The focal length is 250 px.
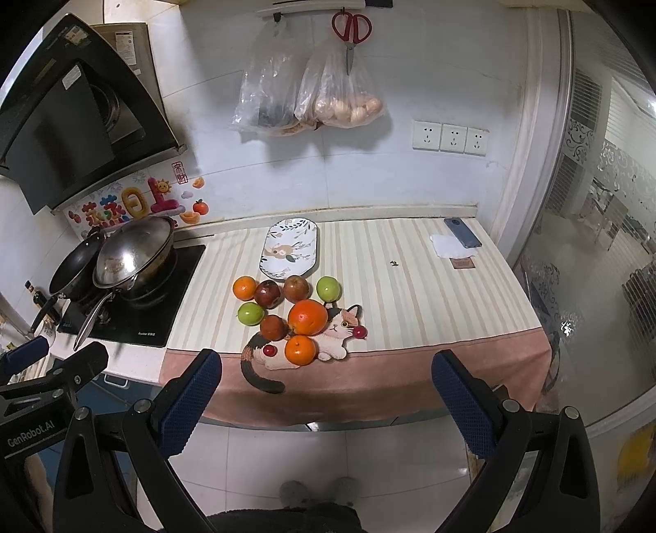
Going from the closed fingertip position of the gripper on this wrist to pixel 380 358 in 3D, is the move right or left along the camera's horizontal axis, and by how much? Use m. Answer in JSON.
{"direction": "right", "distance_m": 0.111}

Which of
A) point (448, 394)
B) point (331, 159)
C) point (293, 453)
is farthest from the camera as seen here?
point (293, 453)

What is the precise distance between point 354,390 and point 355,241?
44.7 centimetres

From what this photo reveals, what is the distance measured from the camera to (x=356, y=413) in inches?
20.69

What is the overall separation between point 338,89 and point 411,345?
0.604 m

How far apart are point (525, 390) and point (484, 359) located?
30.8 cm

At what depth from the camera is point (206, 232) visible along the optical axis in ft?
2.763

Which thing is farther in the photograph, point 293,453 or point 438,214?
point 293,453

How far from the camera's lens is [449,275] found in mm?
634

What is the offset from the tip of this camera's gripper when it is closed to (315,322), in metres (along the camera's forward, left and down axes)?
(0.386, 0.023, 0.053)

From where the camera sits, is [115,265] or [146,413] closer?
[146,413]

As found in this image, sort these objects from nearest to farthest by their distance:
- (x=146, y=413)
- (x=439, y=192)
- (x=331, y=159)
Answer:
1. (x=146, y=413)
2. (x=331, y=159)
3. (x=439, y=192)

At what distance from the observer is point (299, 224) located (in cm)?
81.2

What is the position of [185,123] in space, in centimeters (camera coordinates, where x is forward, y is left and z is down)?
(55.1, 41.1, -45.4)

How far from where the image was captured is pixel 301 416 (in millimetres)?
534

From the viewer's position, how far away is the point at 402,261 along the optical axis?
0.684 m

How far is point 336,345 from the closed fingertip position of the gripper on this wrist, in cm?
41.2

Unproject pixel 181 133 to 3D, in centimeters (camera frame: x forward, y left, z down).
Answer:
(57.2, 43.5, -43.6)

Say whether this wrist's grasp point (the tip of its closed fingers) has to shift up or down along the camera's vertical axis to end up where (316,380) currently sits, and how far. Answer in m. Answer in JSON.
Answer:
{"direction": "down", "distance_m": 0.166}

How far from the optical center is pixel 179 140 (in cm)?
59.1

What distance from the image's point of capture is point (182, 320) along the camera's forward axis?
23.49 inches

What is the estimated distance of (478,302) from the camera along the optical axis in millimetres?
563

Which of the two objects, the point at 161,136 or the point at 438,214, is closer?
the point at 161,136

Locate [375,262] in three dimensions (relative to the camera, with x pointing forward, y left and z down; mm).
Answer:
(689, -136, -46)

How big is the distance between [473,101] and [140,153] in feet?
3.220

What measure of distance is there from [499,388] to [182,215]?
4.170 ft

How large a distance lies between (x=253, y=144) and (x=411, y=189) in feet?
1.678
